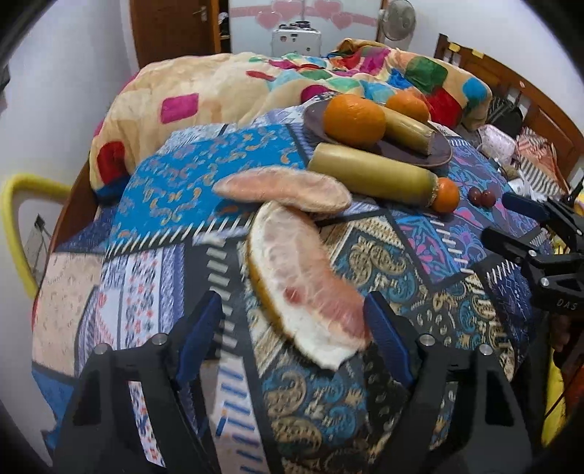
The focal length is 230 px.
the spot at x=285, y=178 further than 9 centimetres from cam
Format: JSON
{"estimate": true}
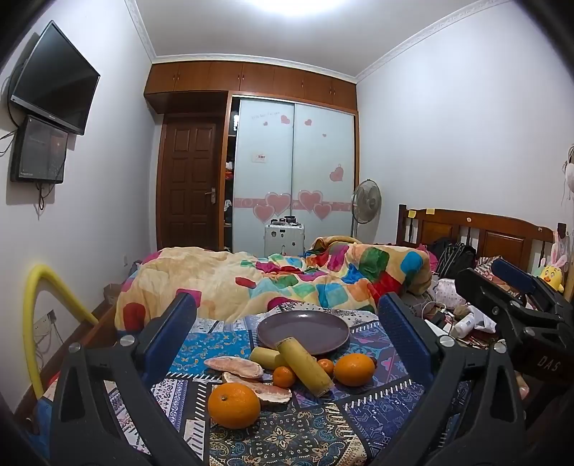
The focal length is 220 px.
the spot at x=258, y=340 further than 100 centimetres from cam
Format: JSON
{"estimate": false}
